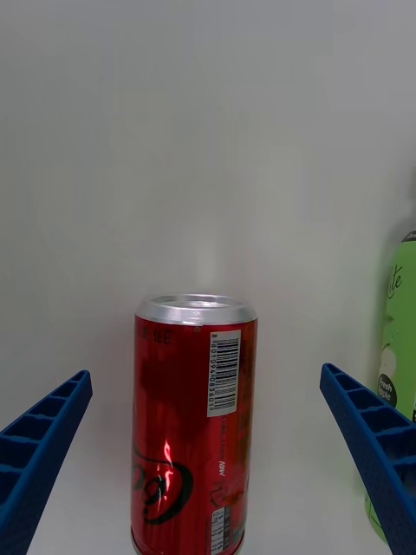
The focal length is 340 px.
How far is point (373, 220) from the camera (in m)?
0.201
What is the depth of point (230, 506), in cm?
13.3
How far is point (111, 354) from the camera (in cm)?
16.7
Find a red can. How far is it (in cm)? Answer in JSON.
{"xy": [195, 434], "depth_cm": 12.6}
